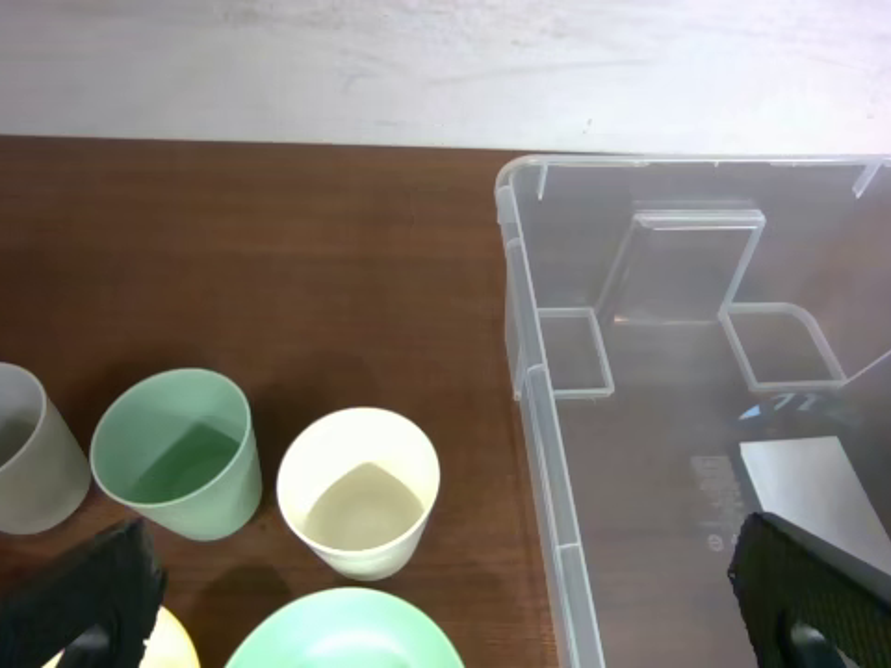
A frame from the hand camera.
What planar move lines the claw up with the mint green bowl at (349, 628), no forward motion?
left: 52 mm and down: 199 mm
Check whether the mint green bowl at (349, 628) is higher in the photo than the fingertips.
no
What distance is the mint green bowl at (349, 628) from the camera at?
309 mm
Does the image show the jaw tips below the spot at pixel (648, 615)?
no
